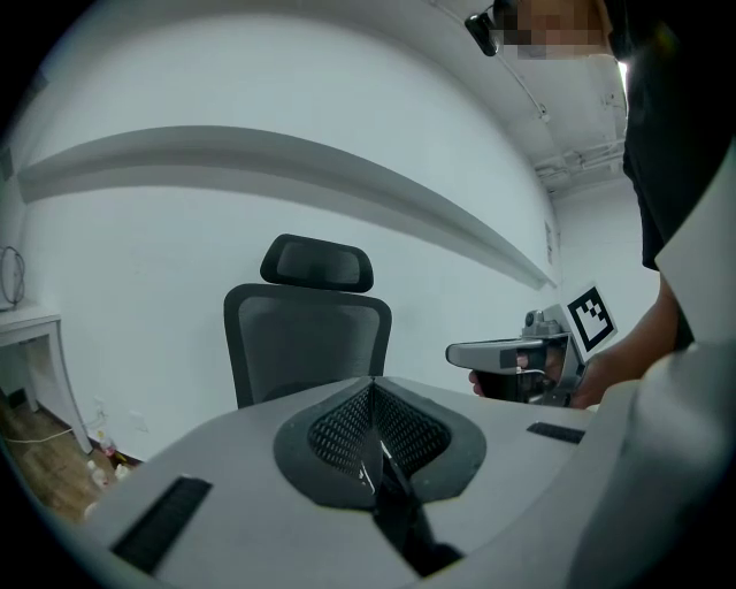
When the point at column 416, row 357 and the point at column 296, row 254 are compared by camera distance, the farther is the point at column 416, row 357.
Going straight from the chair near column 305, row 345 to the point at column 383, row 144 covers 28.6 inches.
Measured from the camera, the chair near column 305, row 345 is 19.0 inches away.
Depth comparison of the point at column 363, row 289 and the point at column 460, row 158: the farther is the point at column 460, row 158.
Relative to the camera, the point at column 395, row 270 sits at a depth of 27.8 inches.
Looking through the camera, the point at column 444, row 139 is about 25.4 inches away.
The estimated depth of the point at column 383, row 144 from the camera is 19.9 inches.
